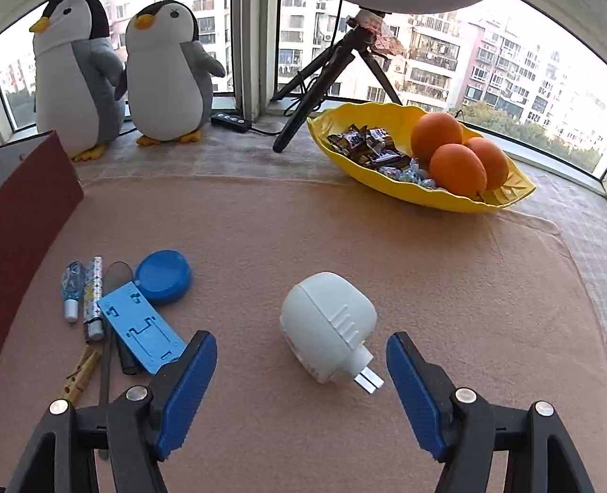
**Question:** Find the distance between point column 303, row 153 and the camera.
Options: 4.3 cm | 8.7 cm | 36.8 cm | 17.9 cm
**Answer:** 36.8 cm

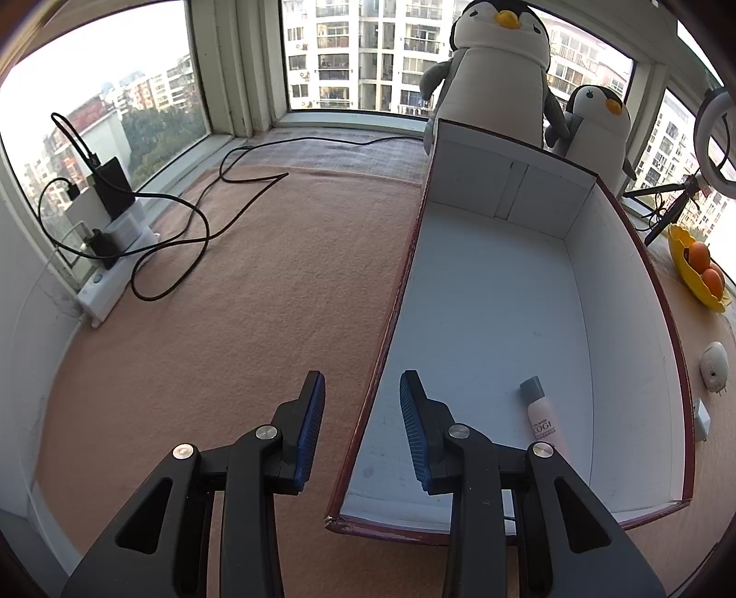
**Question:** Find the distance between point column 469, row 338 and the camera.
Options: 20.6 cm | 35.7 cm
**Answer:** 20.6 cm

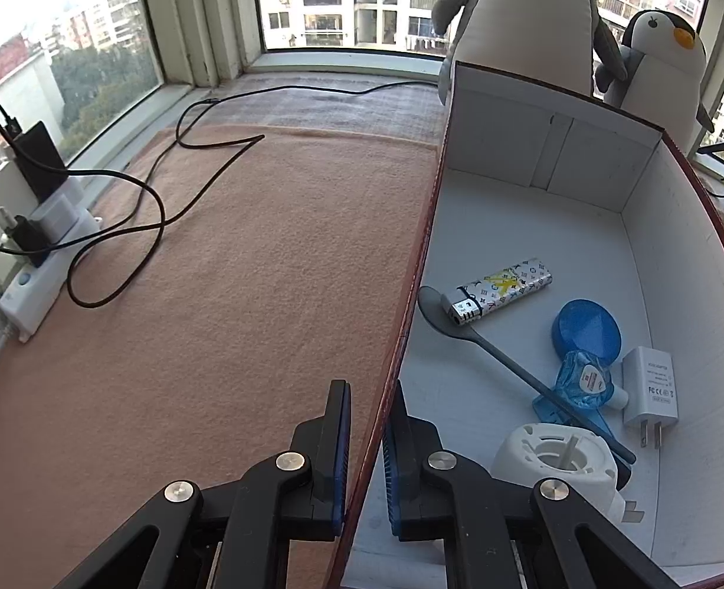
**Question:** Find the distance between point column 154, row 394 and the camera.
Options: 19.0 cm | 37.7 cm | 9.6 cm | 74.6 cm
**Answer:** 19.0 cm

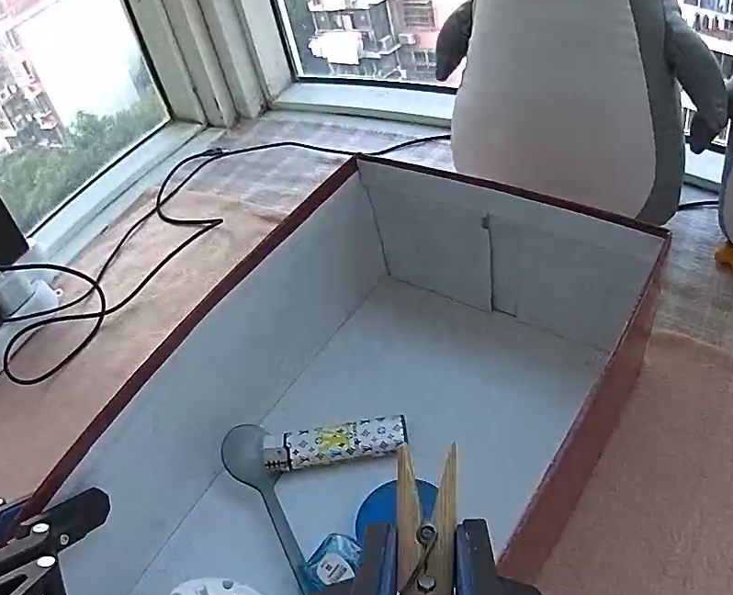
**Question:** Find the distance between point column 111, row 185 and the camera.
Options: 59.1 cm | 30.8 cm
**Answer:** 59.1 cm

